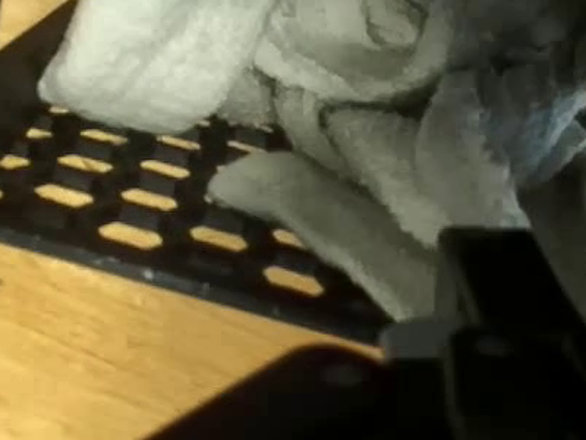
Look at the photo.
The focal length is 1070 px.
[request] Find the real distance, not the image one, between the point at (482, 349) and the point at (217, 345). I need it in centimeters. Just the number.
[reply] 22.7
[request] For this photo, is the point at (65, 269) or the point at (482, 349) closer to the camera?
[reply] point at (482, 349)
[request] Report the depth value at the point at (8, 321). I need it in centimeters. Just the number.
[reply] 34.1
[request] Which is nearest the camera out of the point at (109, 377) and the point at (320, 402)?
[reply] point at (320, 402)
